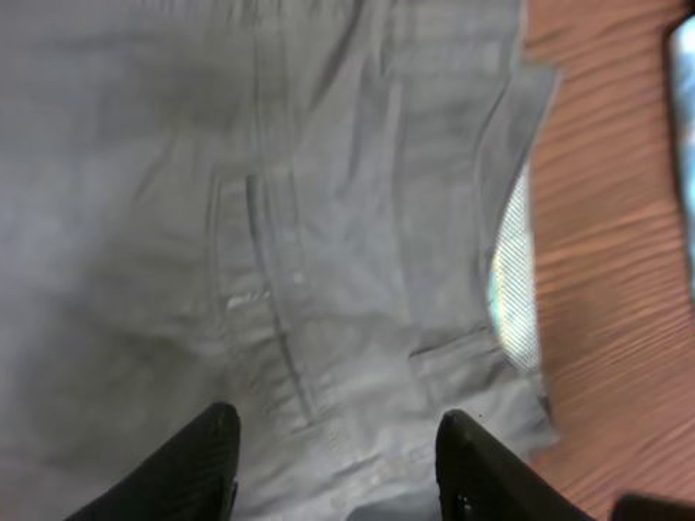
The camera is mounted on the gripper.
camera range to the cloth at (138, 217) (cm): 20.8
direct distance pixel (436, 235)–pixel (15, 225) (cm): 19.7
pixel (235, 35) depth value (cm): 21.0
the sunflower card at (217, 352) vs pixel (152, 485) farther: Not in the image.
